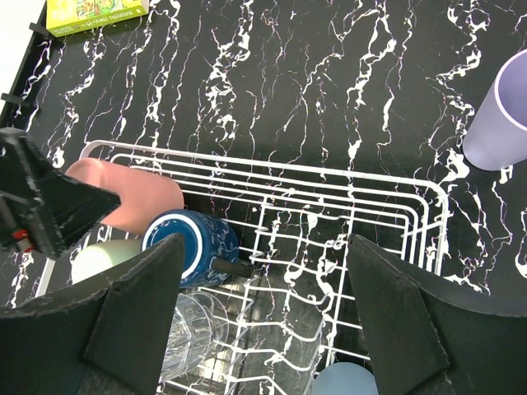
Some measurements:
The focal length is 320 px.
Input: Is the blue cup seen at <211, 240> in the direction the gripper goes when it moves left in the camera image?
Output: yes
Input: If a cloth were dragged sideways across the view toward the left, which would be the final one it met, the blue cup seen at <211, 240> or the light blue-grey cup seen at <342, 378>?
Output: the blue cup
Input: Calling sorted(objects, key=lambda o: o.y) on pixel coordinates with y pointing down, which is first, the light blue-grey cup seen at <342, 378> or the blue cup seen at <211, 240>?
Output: the blue cup
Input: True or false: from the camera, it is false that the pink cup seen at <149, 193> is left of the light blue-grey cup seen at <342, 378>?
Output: false
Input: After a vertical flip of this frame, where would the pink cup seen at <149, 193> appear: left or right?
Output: left
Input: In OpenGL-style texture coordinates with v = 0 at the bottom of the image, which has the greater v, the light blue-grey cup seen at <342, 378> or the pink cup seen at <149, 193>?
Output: the pink cup
